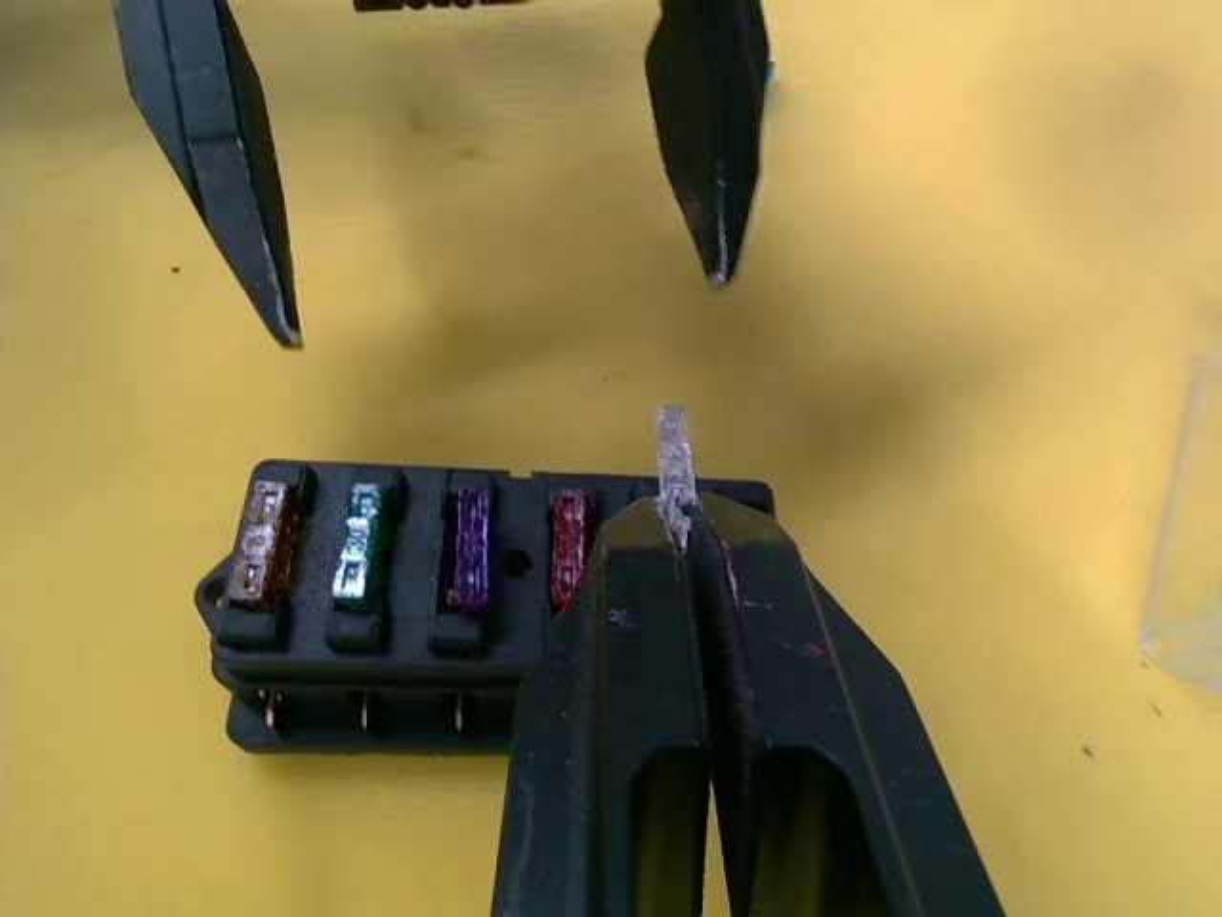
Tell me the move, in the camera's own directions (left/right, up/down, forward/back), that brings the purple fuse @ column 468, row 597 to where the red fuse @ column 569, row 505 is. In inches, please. 0.6 to the right, then 0.5 up, then 0.4 forward
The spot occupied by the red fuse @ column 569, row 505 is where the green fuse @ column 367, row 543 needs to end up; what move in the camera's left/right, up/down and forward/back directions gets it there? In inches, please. 1.2 to the right, then 0.2 up, then 0.2 forward
